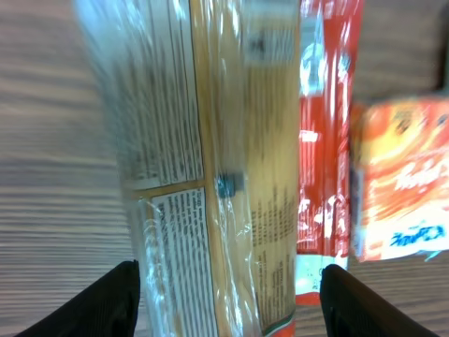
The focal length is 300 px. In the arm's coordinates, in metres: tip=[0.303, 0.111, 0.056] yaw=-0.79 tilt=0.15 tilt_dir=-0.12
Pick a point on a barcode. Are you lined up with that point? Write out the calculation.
Barcode: at (313, 62)
Going straight down, the gripper lands at: (224, 231)
Gap right in the picture ≈ 0.040 m
Gap up in the picture ≈ 0.065 m
Picture right, in the arm's axes = (cos(yaw), sin(yaw)) = (cos(-0.79), sin(-0.79)) = (0.704, -0.710)
Picture up, in the arm's axes = (-sin(yaw), cos(yaw)) = (0.710, 0.704)
Move = gap right · picture right + gap up · picture up = 0.040 · (0.704, -0.710) + 0.065 · (0.710, 0.704) = (0.074, 0.017) m
Target = tip + move = (0.303, 0.111) + (0.074, 0.017) = (0.377, 0.128) m
Length of the move = √(0.074² + 0.017²) = 0.076 m
Lined up (within 0.02 m)? 0.076 ≥ 0.02, so no
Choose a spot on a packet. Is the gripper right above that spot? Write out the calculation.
Packet: at (330, 26)
Going straight down, the gripper lands at: (224, 231)
Gap right in the picture ≈ 0.047 m
Gap up in the picture ≈ 0.079 m
Picture right, in the arm's axes = (cos(yaw), sin(yaw)) = (cos(-0.79), sin(-0.79)) = (0.704, -0.710)
Picture up, in the arm's axes = (-sin(yaw), cos(yaw)) = (0.710, 0.704)
Move = gap right · picture right + gap up · picture up = 0.047 · (0.704, -0.710) + 0.079 · (0.710, 0.704) = (0.089, 0.022) m
Target = tip + move = (0.303, 0.111) + (0.089, 0.022) = (0.392, 0.133) m
Length of the move = √(0.089² + 0.022²) = 0.092 m
Lined up (within 0.02 m)? 0.092 ≥ 0.02, so no
